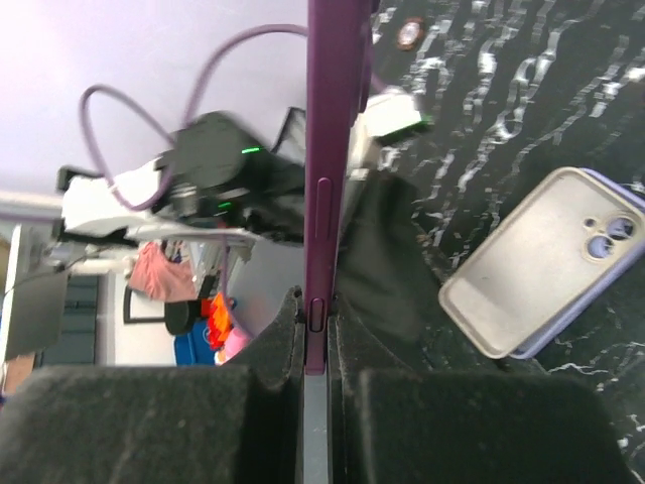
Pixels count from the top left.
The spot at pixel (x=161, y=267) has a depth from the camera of one hundred thirty-six centimetres.
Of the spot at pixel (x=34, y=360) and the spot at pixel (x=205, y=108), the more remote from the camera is the spot at pixel (x=34, y=360).
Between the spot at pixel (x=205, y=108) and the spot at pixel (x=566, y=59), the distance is fifty-six centimetres.
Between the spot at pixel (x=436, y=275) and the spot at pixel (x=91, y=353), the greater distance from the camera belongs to the spot at pixel (x=91, y=353).
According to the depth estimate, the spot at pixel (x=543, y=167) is thirty-three centimetres from the camera.
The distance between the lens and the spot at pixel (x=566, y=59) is thirty-two centimetres.
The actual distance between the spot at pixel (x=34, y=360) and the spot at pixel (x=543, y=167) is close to two hundred fifty-seven centimetres.
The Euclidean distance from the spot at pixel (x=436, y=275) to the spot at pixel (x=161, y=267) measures one hundred sixteen centimetres.
